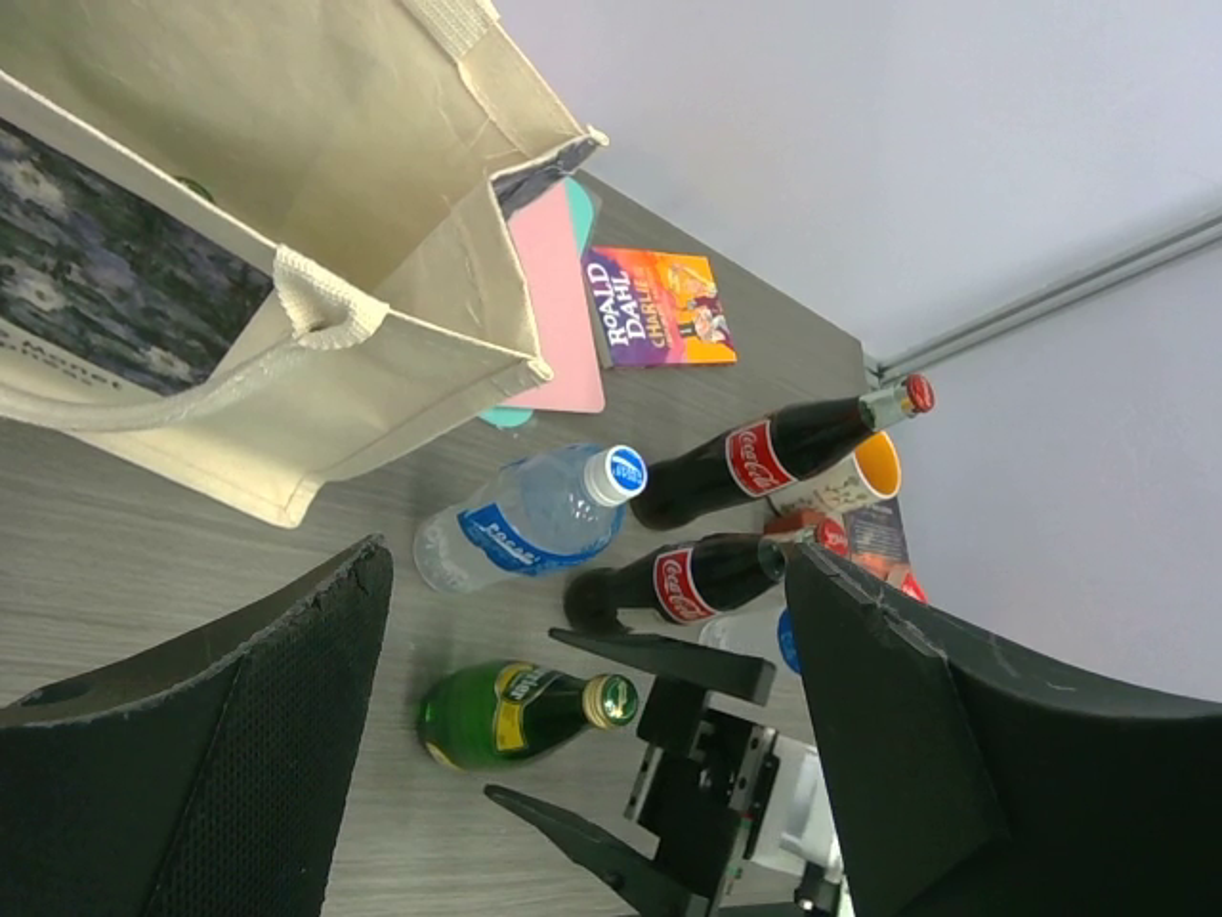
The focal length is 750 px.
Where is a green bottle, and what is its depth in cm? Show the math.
Pixel: (499, 715)
Edges: (513, 662), (540, 756)
Size in the image = sqrt((540 - 513)**2 + (756 - 662)**2) = 98 px
Real size ~ 5.5 cm
Distance from the camera = focal length * real size / size in the image = 750 * 5.5 / 98 = 42.1 cm
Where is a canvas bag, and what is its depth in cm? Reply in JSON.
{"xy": [363, 138], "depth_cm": 36.3}
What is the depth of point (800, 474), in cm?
58.0
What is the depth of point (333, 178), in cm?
38.9
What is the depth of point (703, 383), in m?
0.819
